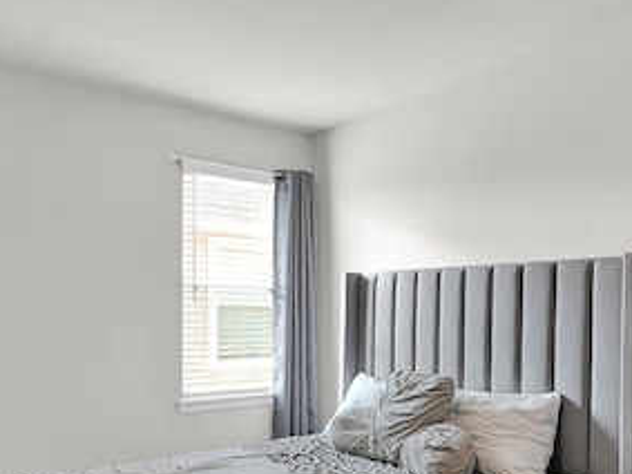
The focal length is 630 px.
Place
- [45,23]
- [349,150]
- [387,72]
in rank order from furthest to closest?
[349,150] → [387,72] → [45,23]

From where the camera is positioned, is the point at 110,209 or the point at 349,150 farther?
the point at 349,150

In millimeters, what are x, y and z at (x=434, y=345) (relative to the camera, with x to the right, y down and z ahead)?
(625, 590, 3383)

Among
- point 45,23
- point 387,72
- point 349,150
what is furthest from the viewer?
point 349,150

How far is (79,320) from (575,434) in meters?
2.63

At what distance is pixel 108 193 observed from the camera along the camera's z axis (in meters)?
3.72

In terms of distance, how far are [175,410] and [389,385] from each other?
1504 millimetres

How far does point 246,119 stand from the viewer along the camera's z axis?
14.3 feet

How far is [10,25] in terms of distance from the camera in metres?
2.99

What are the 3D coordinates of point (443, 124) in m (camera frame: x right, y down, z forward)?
(0.72, -0.62, 3.80)

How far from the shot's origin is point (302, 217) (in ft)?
14.6

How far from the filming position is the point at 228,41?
3195 millimetres

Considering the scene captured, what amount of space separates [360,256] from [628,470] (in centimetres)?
213

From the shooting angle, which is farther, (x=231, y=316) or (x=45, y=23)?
(x=231, y=316)

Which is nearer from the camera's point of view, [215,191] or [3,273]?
[3,273]

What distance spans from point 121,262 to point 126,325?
373 mm

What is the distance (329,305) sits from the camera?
4.43 metres

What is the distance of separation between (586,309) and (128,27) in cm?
242

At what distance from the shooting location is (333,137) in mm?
4545

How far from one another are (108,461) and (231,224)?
1.69 meters

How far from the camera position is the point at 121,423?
11.8 ft

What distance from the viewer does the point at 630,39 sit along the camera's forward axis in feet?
9.88

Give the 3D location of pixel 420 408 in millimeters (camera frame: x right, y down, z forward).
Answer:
(466, 774, 2802)
